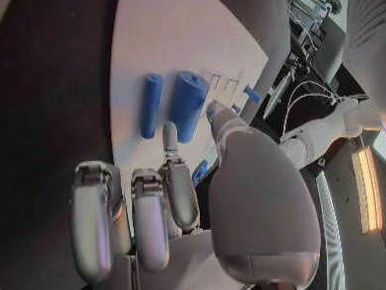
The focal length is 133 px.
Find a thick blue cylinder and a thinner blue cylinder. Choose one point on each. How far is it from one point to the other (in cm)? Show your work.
Thick blue cylinder: pixel (190, 102), depth ≈ 12.3 cm
Thinner blue cylinder: pixel (150, 104), depth ≈ 10.1 cm
Offset across the image ≈ 3.2 cm
Depth offset = 12.3 - 10.1 = 2.2 cm
Total distance = √(offset across the image² + depth offset²) = √(3.2² + 2.2²) = 3.9 cm
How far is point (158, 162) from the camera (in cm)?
19.2
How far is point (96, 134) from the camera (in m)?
0.090
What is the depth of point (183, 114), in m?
0.131
